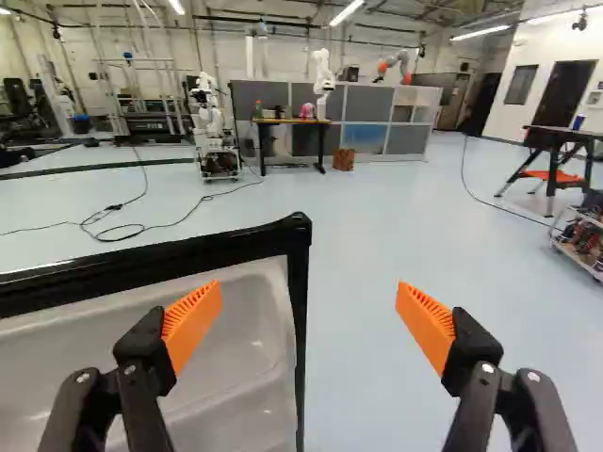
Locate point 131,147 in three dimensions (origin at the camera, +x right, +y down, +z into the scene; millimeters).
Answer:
(-4065, -1980, 4999)

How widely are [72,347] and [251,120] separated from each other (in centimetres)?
371.8

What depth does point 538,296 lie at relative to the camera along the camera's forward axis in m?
1.370

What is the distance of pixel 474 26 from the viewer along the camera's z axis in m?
6.853

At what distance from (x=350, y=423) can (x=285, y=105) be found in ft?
12.370

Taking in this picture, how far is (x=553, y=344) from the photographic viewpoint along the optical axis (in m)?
1.082

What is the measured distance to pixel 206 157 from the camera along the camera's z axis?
287.3 cm

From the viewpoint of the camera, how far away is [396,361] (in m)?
0.973

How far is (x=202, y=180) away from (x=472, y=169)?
4460mm

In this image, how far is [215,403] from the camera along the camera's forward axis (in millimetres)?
263

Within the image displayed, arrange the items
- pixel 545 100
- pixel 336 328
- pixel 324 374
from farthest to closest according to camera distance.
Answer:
pixel 545 100
pixel 336 328
pixel 324 374

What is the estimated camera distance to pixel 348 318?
1.159 metres

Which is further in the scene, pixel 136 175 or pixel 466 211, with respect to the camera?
pixel 136 175

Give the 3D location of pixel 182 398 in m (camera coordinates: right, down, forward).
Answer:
(-0.147, 0.186, 0.251)

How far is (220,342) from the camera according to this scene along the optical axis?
26.0cm

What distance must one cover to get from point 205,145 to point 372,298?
265.9cm

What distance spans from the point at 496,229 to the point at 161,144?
21.464 ft

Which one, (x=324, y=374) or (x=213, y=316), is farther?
(x=324, y=374)

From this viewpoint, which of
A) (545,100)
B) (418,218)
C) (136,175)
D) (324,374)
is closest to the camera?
(324,374)

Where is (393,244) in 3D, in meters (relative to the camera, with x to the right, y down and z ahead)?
(0.661, 0.075, 1.824)

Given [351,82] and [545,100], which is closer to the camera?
[351,82]

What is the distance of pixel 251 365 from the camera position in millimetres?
282

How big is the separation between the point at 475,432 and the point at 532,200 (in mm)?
3854
